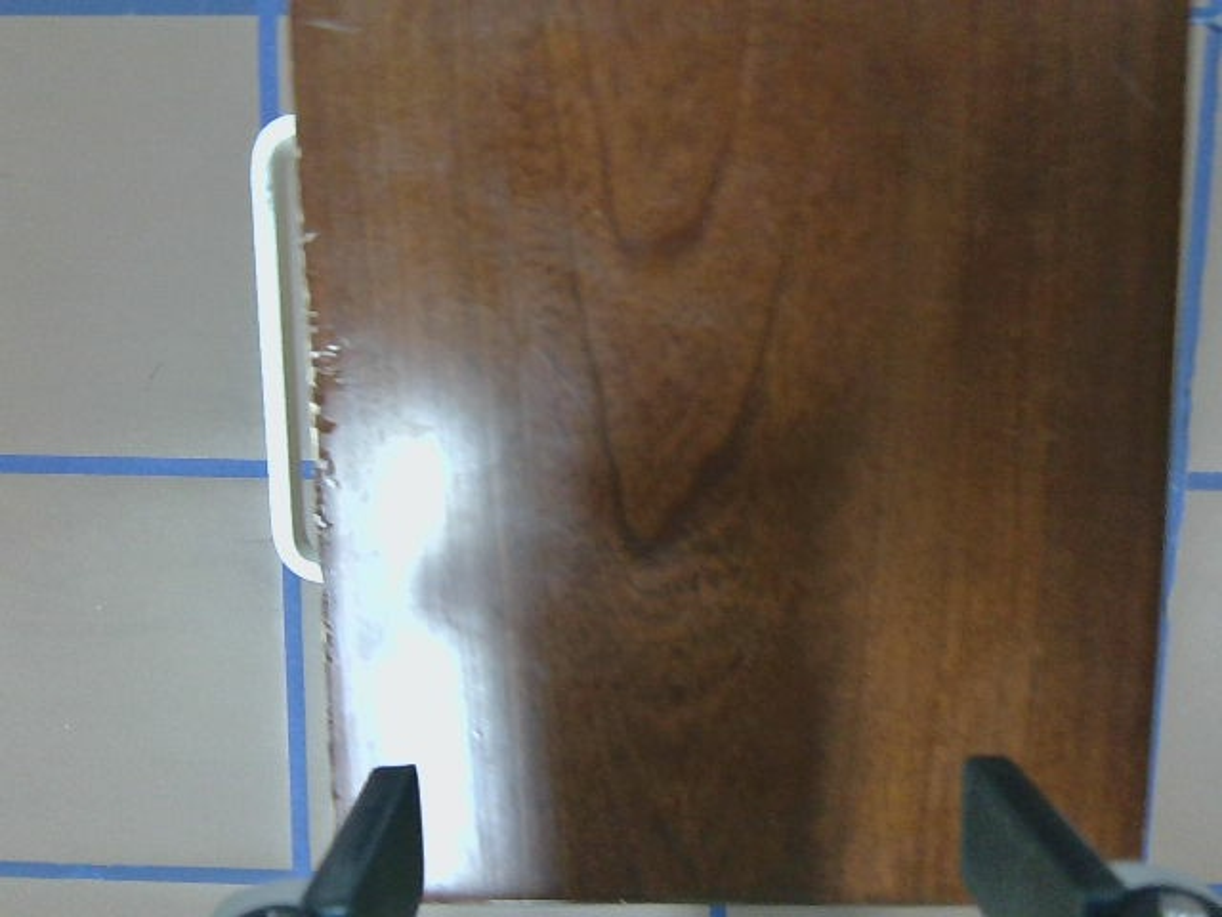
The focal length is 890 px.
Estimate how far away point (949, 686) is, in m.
0.271
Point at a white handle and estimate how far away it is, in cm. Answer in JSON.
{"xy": [273, 157], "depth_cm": 30.6}
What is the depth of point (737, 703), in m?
0.272
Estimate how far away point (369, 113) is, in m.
0.252
